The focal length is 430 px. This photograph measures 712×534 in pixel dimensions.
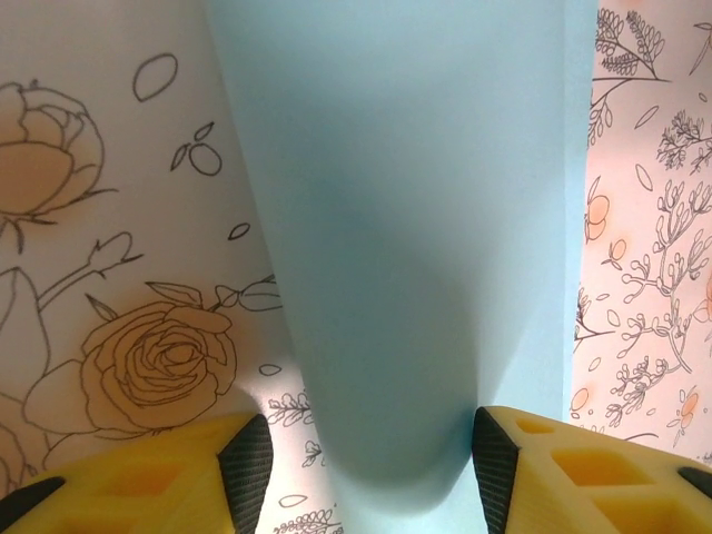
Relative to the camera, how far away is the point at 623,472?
6.5 cm

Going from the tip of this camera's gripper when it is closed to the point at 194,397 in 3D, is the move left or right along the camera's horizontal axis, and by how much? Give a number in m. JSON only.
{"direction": "left", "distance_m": 0.034}

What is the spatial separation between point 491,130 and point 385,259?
0.114ft

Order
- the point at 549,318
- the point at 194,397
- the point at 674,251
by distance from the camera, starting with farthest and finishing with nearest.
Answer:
1. the point at 674,251
2. the point at 549,318
3. the point at 194,397

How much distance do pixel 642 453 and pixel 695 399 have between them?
183mm

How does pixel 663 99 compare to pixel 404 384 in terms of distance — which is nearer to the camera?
pixel 404 384

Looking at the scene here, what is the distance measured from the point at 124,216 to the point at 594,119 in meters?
0.114

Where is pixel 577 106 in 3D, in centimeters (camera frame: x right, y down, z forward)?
(5.6, -4.1, 11.0)

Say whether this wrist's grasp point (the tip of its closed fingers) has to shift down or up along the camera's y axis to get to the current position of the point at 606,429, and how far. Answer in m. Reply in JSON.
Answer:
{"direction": "down", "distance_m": 0.030}

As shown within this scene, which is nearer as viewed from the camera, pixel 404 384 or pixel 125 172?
pixel 125 172

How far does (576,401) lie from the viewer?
0.152 m

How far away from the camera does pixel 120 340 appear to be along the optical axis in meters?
0.074

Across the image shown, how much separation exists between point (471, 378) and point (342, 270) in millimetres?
46

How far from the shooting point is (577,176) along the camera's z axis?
11.8cm

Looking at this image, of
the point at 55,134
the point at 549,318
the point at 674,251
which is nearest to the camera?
the point at 55,134

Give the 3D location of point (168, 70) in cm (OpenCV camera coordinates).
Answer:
(-2.9, -3.0, 6.6)

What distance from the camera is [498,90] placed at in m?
0.087

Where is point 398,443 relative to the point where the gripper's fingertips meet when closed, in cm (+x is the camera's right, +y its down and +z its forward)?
(0.7, 0.7, 0.9)

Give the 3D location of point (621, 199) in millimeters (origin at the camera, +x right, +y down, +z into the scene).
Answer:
(79, -21, 130)

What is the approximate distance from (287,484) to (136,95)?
86 millimetres

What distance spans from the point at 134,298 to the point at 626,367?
0.169m

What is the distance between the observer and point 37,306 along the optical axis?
0.218 ft

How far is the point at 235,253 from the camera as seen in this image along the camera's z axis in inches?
3.11

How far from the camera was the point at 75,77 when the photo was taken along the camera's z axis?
6.1 centimetres

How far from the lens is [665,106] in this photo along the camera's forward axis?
12.7 centimetres

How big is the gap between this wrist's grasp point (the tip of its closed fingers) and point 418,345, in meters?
0.021

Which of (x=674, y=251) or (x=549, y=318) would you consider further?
(x=674, y=251)
